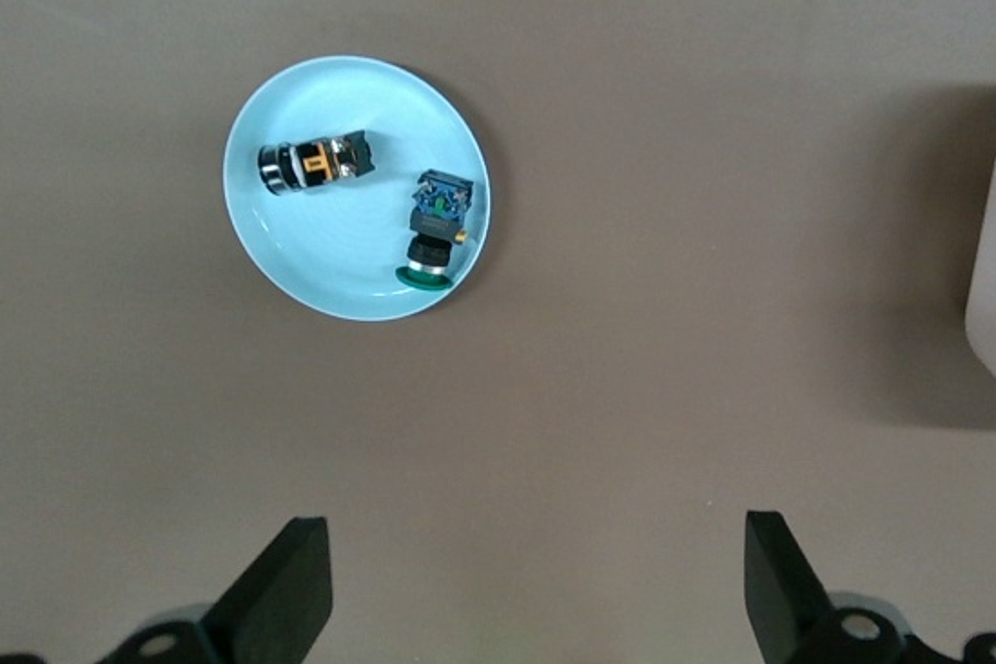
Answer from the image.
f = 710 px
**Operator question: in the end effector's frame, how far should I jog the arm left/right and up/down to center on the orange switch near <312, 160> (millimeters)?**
168 mm to the left and 102 mm up.

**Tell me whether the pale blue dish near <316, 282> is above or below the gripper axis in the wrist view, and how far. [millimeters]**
17 mm up.

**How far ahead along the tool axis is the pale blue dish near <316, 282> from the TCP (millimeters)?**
~351 mm.

